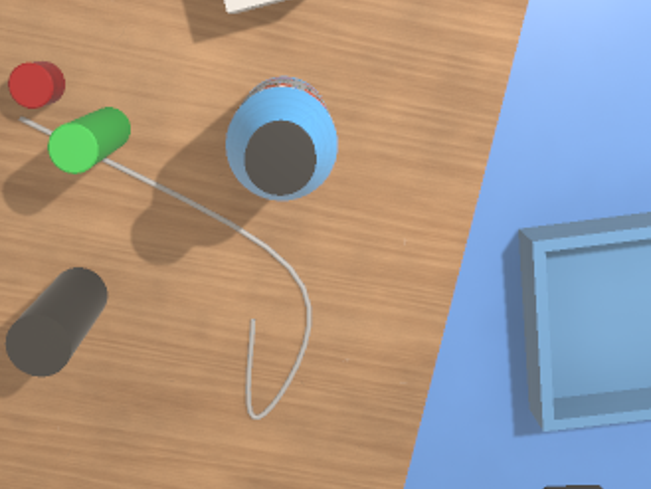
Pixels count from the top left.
The spot at (283, 337) vs the cylinder at pixel (88, 139): is the first one nearer the camera? True or false?
Answer: False.
Identify the one closer to the camera: the bottle at pixel (281, 143) or the spot at (220, 86).
Answer: bottle at pixel (281, 143)
What's the distance between the cylinder at pixel (88, 139) and the bottle at pixel (281, 143)? Use mm.
Answer: 109
